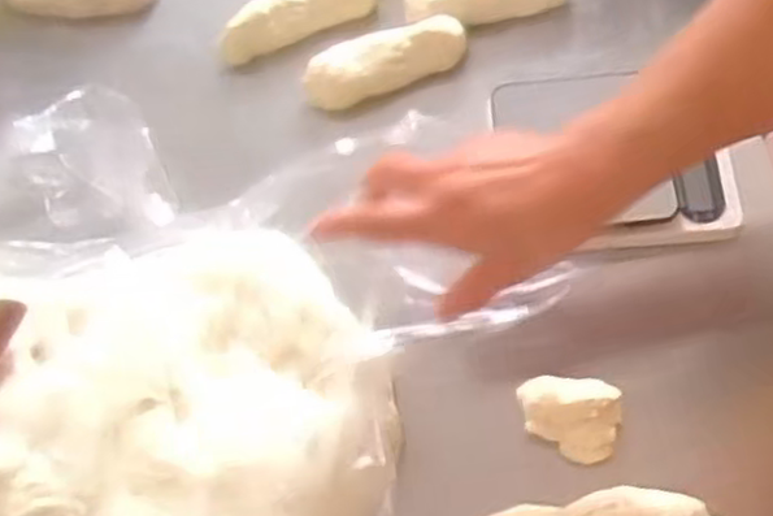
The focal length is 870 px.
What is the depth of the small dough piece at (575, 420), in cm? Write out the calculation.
Edge pixels: (516, 397), (622, 397)
Real size ≈ 6.7 cm
Size in the image = 622 - 516 = 106 px
Distance = focal length · real size / size in the image = 870 · 6.7 / 106 = 55.0 cm
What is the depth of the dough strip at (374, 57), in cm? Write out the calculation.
Edge pixels: (303, 90), (465, 31)
Real size ≈ 13.8 cm
Size in the image = √((465 - 303)² + (90 - 31)²) = 172 px
Distance = focal length · real size / size in the image = 870 · 13.8 / 172 = 69.8 cm
